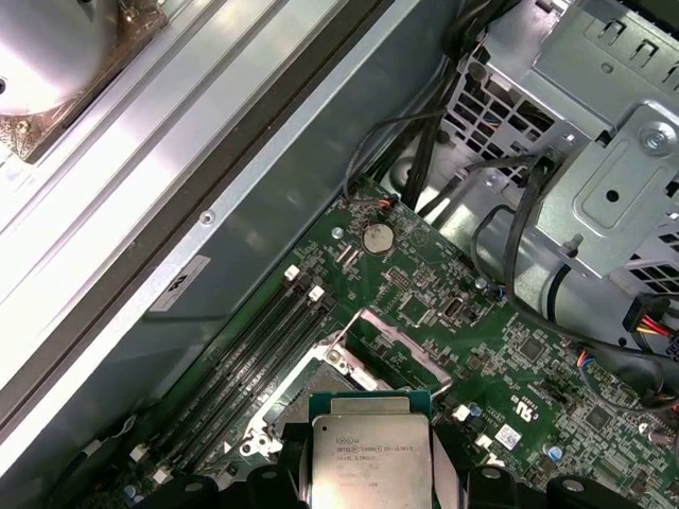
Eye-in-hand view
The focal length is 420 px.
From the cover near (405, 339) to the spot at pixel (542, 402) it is 0.10 meters.
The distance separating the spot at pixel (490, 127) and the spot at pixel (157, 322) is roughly 0.22 meters.
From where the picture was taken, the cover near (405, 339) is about 0.28 meters away.
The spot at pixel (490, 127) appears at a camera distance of 0.26 meters.
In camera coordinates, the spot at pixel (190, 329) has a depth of 0.23 meters.
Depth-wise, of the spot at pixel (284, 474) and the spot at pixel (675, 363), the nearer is the spot at pixel (284, 474).
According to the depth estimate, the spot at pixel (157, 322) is 0.18 meters from the camera.
